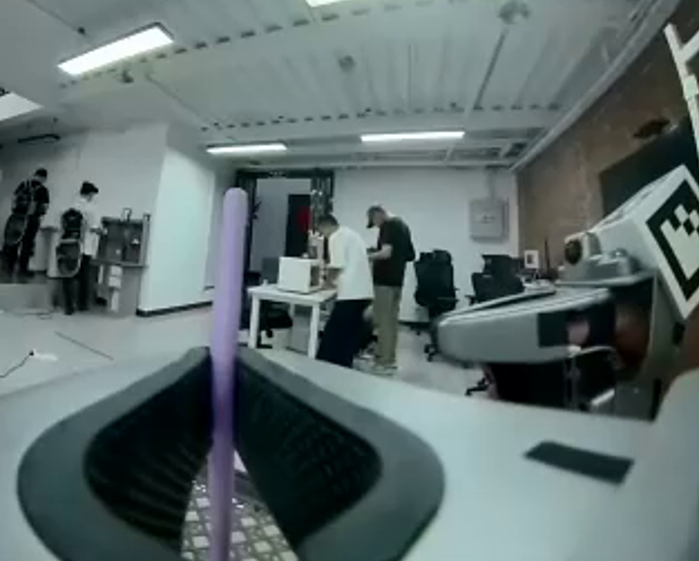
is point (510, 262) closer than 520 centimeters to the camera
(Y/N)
Y

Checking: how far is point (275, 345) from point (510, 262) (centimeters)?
244.5 centimeters

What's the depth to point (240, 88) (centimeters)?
312.8 centimeters

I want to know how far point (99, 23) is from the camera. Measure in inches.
65.2 inches

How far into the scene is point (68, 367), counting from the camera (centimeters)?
201.0 centimeters

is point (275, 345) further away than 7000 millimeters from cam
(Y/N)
N

